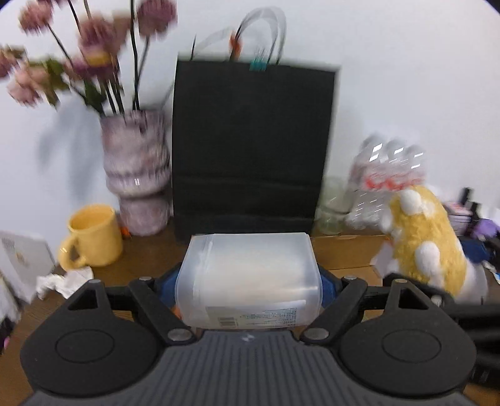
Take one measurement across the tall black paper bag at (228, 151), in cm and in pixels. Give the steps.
Actual size ≈ 25.0 cm
Edges: (172, 147), (326, 159)
Size in the image = √((326 - 172)² + (159 - 147)²) = 154 px
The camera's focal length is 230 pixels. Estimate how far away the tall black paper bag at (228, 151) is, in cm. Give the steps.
Depth = focal length × actual size / size in the image = 230 × 25.0 / 154 = 37.3 cm
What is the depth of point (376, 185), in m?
0.45
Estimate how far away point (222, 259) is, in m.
0.13
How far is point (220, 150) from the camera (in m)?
0.36
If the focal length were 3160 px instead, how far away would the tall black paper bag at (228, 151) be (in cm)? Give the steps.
Depth = focal length × actual size / size in the image = 3160 × 25.0 / 154 = 513.0 cm
